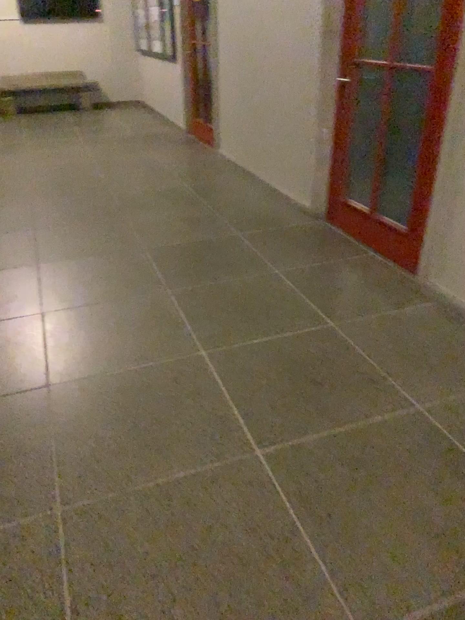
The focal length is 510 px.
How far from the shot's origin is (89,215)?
161 inches

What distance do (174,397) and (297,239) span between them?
72.0 inches

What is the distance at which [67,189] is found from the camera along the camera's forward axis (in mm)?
4727

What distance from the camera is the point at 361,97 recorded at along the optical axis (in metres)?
3.20

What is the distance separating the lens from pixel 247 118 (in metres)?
4.78

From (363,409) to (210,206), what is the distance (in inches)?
103

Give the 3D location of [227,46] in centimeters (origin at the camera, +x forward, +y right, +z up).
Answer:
(491, -4, 246)

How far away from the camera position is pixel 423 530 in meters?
1.54

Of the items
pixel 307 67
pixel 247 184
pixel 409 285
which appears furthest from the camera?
pixel 247 184

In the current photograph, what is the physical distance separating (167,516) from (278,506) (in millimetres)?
353

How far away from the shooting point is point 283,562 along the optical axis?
4.80 feet

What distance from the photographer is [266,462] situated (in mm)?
1793

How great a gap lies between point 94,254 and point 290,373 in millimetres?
1781

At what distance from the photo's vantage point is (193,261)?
3.28 m

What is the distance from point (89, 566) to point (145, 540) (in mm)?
168

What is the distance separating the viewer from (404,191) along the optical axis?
299 cm

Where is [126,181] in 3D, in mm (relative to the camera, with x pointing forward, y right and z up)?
(4879, -1004, 1156)

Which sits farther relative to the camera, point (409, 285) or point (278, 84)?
point (278, 84)

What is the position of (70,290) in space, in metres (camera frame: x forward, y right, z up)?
(2.97, -0.93, 0.07)

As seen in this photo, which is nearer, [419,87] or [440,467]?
[440,467]

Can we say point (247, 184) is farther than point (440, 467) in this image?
Yes

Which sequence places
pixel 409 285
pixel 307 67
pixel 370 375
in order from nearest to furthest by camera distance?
pixel 370 375, pixel 409 285, pixel 307 67

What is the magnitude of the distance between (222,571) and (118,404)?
84 cm
